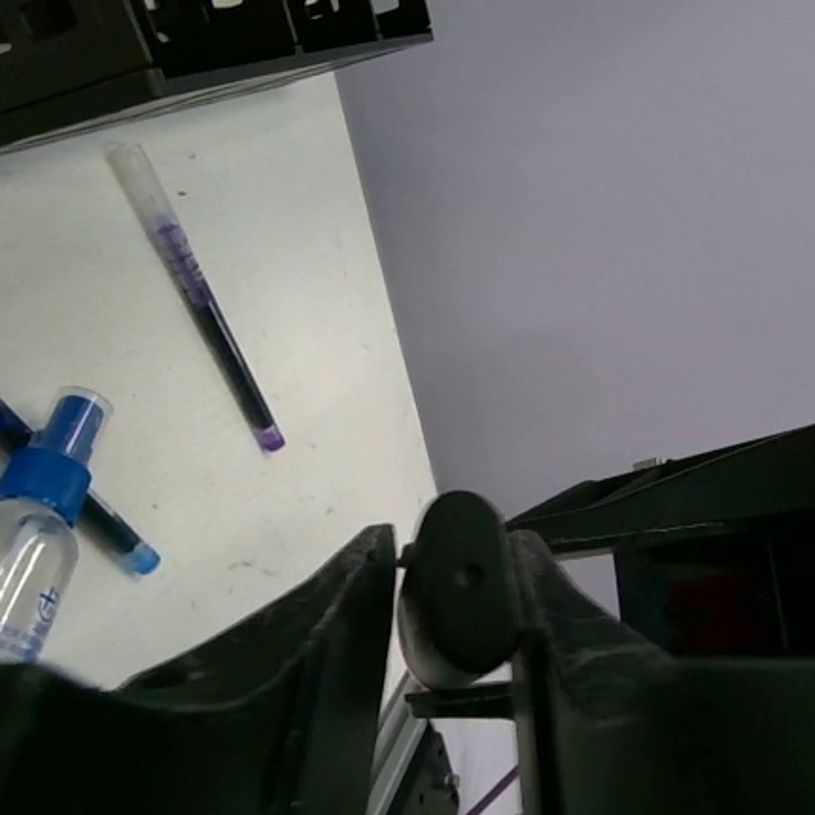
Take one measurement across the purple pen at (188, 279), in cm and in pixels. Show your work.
Physical size ~ 13.9 cm
Edge pixels: (122, 146), (273, 449)
Size in pixels = sqrt((273 - 122)**2 + (449 - 146)**2) = 339 px
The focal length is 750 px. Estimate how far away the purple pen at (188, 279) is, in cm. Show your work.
Depth = focal length * physical size / size in pixels = 750 * 13.9 / 339 = 30.8 cm
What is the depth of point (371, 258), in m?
0.490
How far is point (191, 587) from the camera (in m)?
0.296
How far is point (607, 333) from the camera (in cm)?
56.3
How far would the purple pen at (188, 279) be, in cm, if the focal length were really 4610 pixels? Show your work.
Depth = focal length * physical size / size in pixels = 4610 * 13.9 / 339 = 189.0 cm
